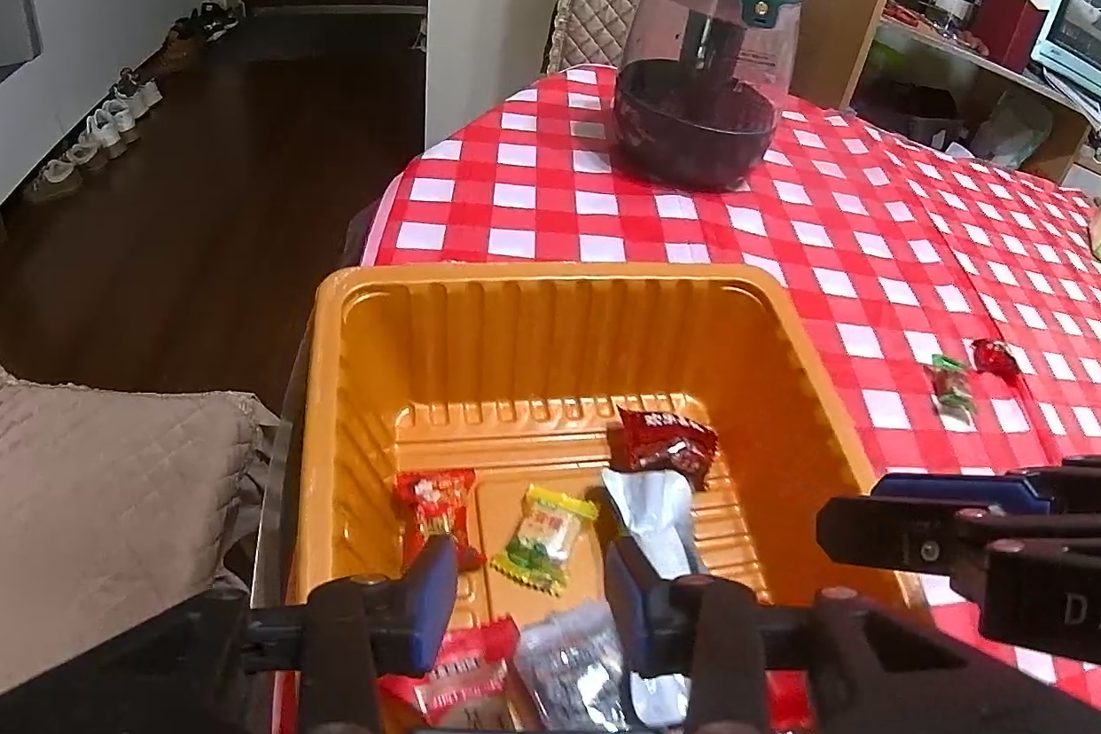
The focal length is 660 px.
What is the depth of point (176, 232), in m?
1.503
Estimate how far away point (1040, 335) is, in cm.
43.0
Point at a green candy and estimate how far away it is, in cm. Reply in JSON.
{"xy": [954, 393], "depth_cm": 35.2}
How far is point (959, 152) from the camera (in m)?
1.117
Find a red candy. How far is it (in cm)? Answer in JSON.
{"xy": [996, 357], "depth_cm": 38.1}
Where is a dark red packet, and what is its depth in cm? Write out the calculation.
Position in the image: (664, 441)
Edges: (617, 435), (715, 459)
Size in the image = sqrt((715 - 617)^2 + (459 - 435)^2) = 101 px
Actual size: about 4.9 cm
Distance from the camera = focal length * actual size / size in the image = 660 * 4.9 / 101 = 32.0 cm
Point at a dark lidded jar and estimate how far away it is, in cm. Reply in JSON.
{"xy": [704, 87], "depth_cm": 40.4}
